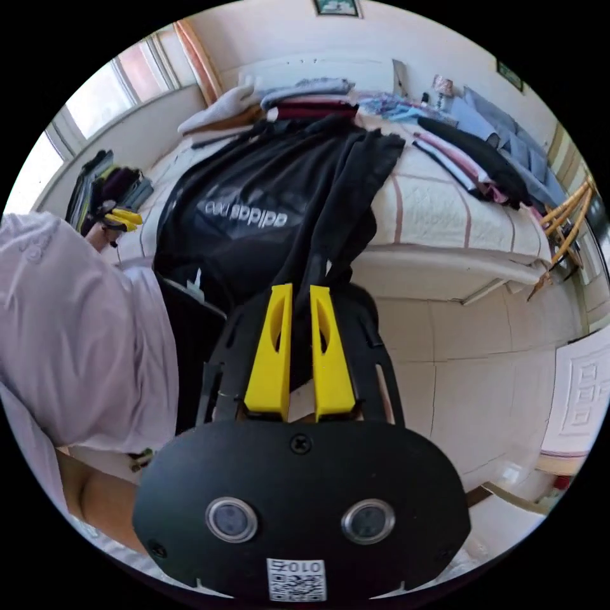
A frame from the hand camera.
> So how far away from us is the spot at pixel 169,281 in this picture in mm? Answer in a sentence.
The camera is 300 mm from the spot at pixel 169,281.
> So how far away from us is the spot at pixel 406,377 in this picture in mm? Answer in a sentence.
The camera is 669 mm from the spot at pixel 406,377.
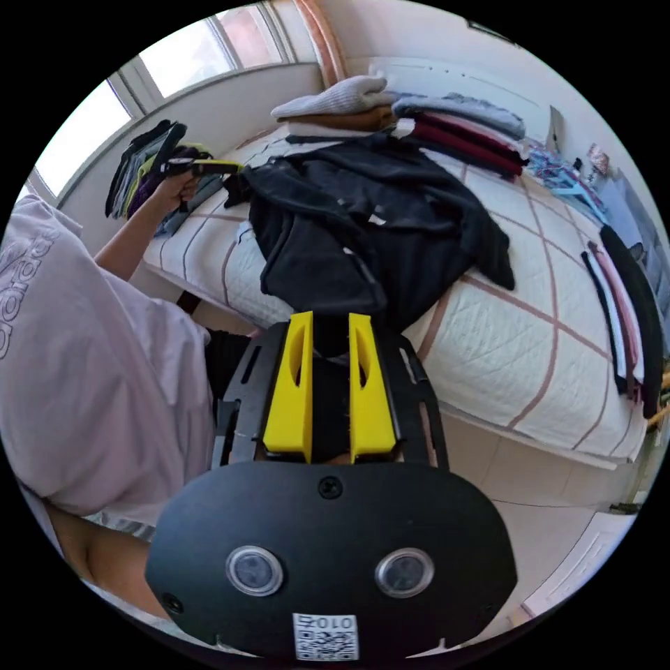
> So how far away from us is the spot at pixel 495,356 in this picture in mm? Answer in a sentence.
The camera is 181 mm from the spot at pixel 495,356.
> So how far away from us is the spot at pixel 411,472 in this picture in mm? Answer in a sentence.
The camera is 47 mm from the spot at pixel 411,472.
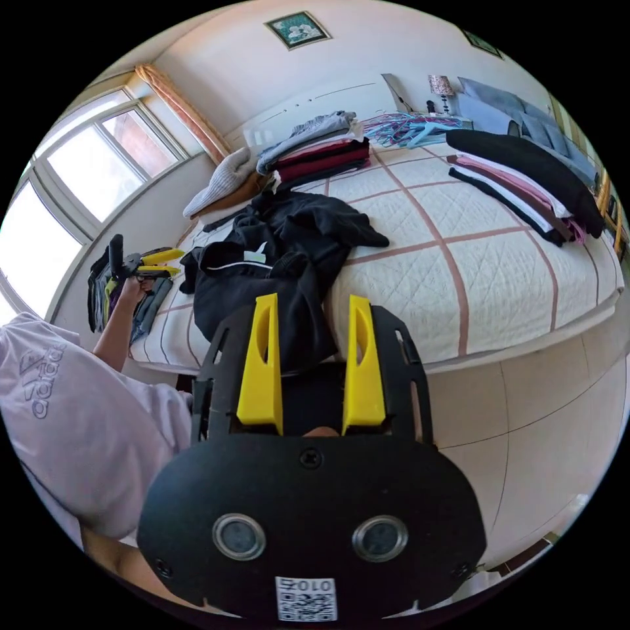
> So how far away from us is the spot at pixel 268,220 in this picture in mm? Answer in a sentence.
The camera is 433 mm from the spot at pixel 268,220.
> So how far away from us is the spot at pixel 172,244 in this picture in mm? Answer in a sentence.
The camera is 1002 mm from the spot at pixel 172,244.
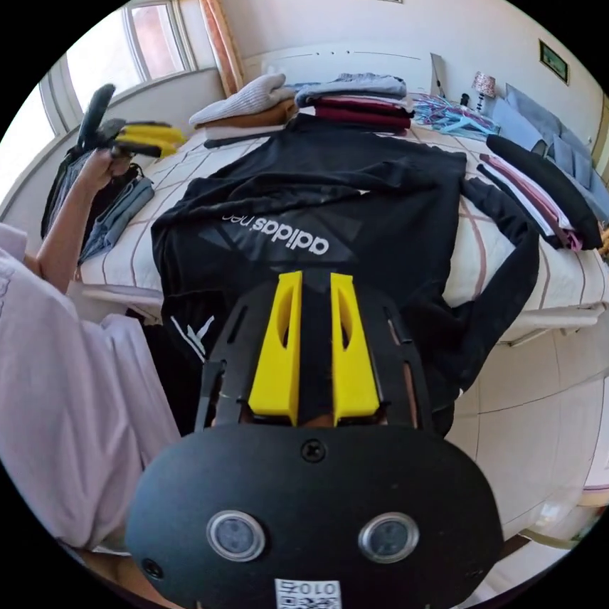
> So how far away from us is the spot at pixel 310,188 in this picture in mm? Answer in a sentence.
The camera is 310 mm from the spot at pixel 310,188.
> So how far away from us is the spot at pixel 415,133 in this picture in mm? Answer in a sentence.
The camera is 441 mm from the spot at pixel 415,133.
